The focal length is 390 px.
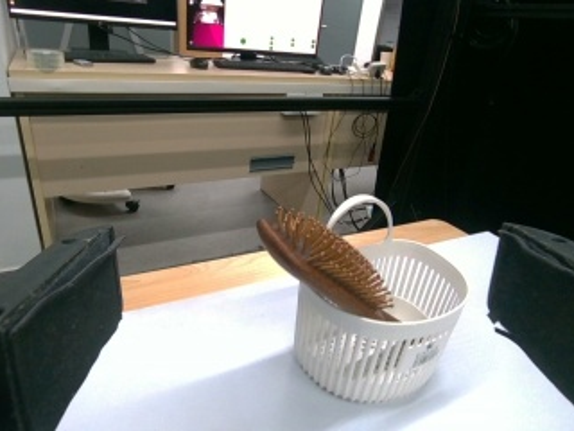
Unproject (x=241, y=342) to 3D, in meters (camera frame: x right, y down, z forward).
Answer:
(-0.048, 0.131, 0.401)

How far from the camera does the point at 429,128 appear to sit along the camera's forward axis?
149.3cm

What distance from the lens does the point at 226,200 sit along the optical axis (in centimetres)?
214.3

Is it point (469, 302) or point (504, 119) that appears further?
point (504, 119)

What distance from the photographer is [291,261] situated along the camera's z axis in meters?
0.265

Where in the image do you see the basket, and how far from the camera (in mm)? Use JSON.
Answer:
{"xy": [377, 342], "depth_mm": 311}

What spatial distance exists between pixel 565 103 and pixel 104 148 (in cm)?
152.1

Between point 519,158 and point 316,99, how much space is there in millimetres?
779

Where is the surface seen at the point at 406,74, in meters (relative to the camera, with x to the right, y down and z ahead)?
(0.436, -0.519, 1.461)

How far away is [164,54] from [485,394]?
1.753m

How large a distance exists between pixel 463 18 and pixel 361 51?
3706 millimetres

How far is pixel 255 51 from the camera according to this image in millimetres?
1729

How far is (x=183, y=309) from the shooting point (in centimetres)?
43.2

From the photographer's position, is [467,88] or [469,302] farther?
[467,88]

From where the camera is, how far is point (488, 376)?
0.402 m

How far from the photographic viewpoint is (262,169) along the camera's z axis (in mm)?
1669

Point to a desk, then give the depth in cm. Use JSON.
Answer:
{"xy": [178, 135], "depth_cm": 140.9}

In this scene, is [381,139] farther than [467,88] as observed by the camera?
Yes

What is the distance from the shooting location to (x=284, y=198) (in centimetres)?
212.3
